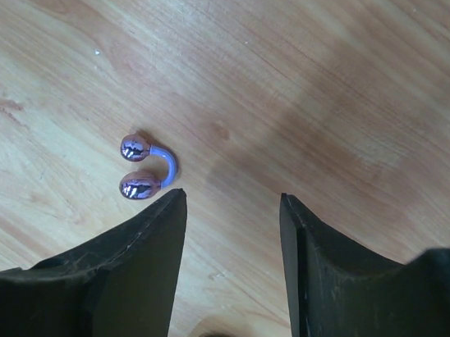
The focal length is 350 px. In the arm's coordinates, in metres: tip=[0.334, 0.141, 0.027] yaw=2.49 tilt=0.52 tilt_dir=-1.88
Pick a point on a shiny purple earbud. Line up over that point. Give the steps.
Shiny purple earbud: at (139, 187)
Going straight down, the gripper lands at: (239, 183)
Error right in the image ≈ -0.043 m
Error up in the image ≈ 0.001 m
Image right, in the arm's axes = (cos(yaw), sin(yaw)) = (cos(2.49), sin(2.49)) = (-0.795, 0.606)
Image up, in the arm's axes = (-sin(yaw), cos(yaw)) = (-0.606, -0.795)
Move = error right × image right + error up × image up = -0.043 × (-0.795, 0.606) + 0.001 × (-0.606, -0.795) = (0.034, -0.027) m
Target = tip + move = (0.334, 0.141) + (0.034, -0.027) = (0.368, 0.114) m
Length of the move = √(0.034² + (-0.027)²) = 0.043 m
Lined up already (within 0.02 m)? 0.043 ≥ 0.02, so no
